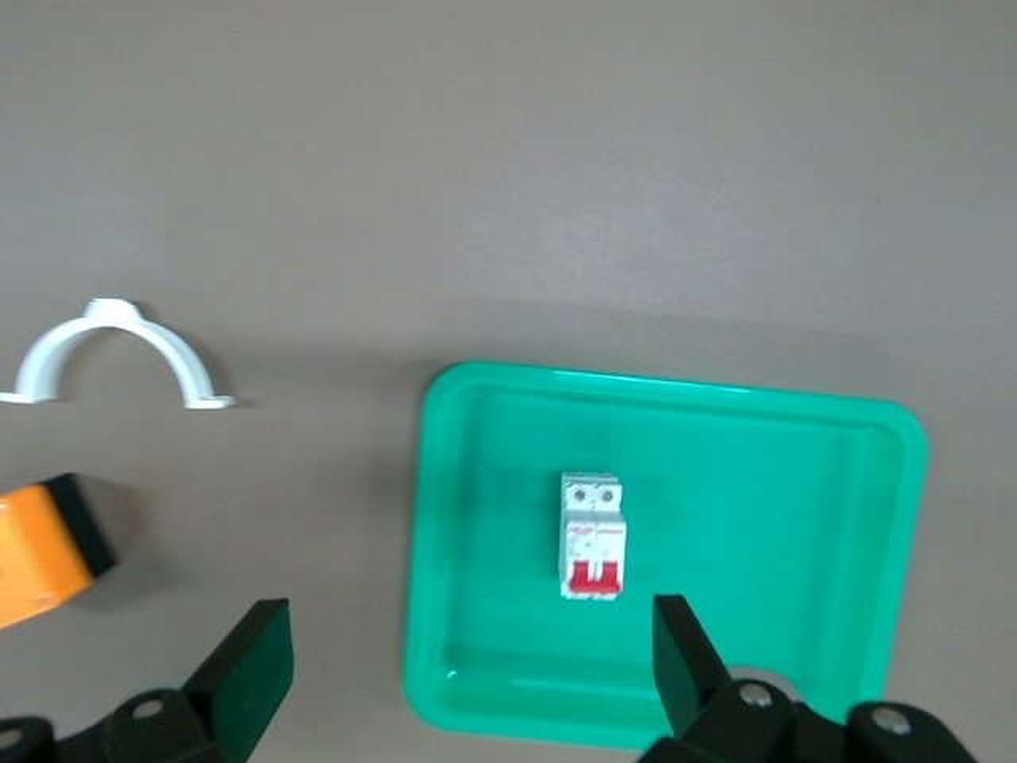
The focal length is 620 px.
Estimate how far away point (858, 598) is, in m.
0.43
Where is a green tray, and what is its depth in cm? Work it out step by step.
Position in the image: (475, 635)
Opposite edges: (412, 542), (902, 590)
Span in the image = √((902 - 412)² + (590 - 542)²) = 492 px
True span ≈ 33.8 cm
Distance = focal length × true span / span in the image = 620 × 33.8 / 492 = 42.6 cm
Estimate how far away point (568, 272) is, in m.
0.42
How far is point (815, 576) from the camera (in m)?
0.44
